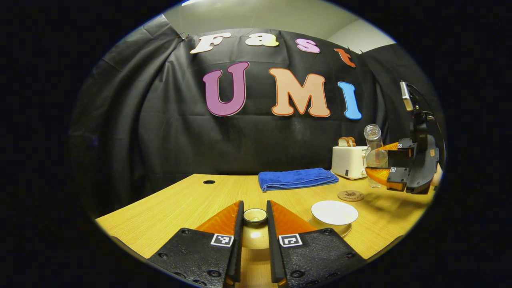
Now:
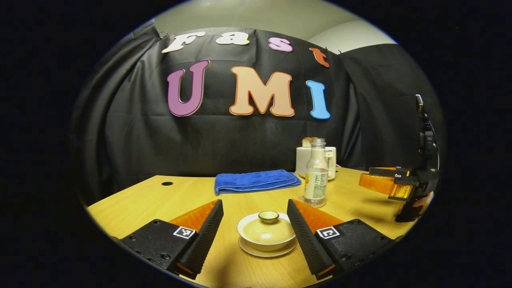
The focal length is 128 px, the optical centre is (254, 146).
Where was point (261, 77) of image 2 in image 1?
[297, 78]
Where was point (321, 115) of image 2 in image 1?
[354, 115]
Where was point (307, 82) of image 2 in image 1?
[339, 83]
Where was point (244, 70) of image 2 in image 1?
[281, 72]
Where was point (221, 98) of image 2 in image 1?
[261, 98]
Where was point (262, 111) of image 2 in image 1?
[301, 112]
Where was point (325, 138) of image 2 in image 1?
[359, 138]
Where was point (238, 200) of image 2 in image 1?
[286, 196]
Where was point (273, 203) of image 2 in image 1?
[319, 198]
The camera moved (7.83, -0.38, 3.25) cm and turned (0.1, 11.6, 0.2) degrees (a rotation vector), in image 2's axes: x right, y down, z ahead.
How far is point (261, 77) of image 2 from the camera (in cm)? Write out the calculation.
Same point in image 1: (297, 78)
Lens distortion: too large to triangulate
Depth: about 61.4 cm
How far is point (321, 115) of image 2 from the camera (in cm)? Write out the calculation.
Same point in image 1: (354, 115)
Lens distortion: too large to triangulate
Depth: about 67.6 cm
